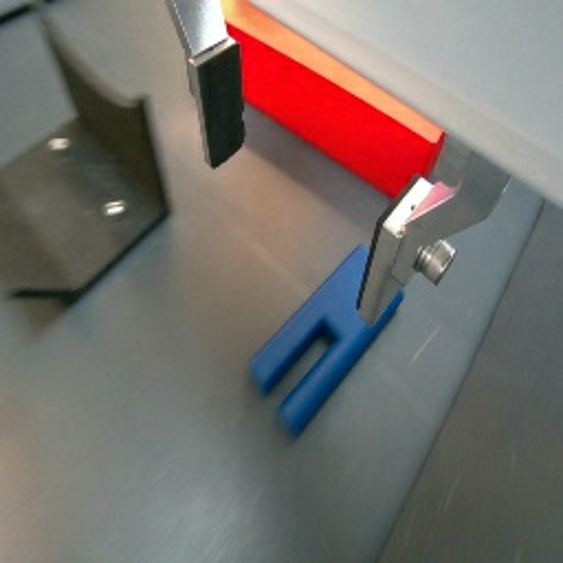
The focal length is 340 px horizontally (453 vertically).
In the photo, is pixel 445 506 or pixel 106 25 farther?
pixel 106 25

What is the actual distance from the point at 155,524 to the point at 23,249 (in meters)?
0.15

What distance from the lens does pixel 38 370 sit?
202 mm

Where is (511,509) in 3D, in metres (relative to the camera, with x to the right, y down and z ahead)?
(0.099, 0.071, 0.142)

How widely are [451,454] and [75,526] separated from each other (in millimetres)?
191

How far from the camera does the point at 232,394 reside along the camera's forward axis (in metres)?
0.20

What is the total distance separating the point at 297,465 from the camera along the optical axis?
0.18 meters

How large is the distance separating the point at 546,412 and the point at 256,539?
0.480 feet

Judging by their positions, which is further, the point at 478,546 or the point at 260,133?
the point at 260,133

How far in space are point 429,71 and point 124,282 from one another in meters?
0.21

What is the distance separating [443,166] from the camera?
0.29 m

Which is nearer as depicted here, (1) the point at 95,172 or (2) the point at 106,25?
(1) the point at 95,172

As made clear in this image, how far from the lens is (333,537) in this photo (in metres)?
0.17

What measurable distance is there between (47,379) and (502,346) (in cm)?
26.8

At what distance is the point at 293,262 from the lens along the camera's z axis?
0.24 metres

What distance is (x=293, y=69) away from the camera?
10.44 inches

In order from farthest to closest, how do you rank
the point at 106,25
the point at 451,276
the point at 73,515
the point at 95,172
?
1. the point at 106,25
2. the point at 95,172
3. the point at 451,276
4. the point at 73,515

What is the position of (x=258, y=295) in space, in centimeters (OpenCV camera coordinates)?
(-1.1, 0.7, 22.9)

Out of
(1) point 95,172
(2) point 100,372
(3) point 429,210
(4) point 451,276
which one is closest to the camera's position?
(3) point 429,210

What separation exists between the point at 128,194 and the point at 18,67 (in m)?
0.19

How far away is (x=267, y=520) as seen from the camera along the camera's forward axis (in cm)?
17.3

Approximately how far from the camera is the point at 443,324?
0.737 feet

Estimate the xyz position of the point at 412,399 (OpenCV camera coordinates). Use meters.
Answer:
(0.082, 0.053, 0.203)
